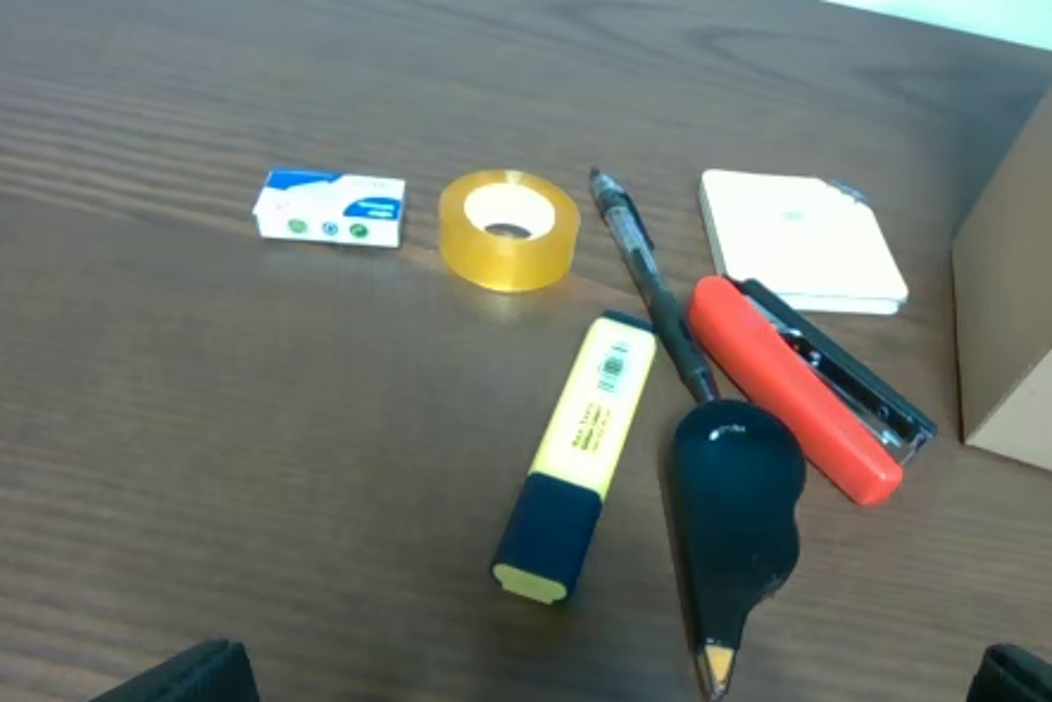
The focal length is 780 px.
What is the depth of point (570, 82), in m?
0.412
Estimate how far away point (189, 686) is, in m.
0.083
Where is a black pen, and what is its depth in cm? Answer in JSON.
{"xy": [624, 220], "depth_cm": 32.9}
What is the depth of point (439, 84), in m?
0.387
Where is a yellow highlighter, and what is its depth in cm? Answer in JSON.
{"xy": [539, 558], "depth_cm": 21.7}
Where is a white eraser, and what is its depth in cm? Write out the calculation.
Location: (317, 205)
Opposite edges: (259, 201), (401, 214)
Apparent span = sqrt((401 - 259)^2 + (214 - 201)^2) = 143 px
Real span: about 5.3 cm
Depth = focal length * real span / apparent span = 780 * 5.3 / 143 = 28.9 cm
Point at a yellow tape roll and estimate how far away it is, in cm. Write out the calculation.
Location: (508, 212)
Opposite edges: (441, 232), (577, 232)
Apparent span = 577 - 441 = 136 px
Real span: about 5.3 cm
Depth = focal length * real span / apparent span = 780 * 5.3 / 136 = 30.4 cm
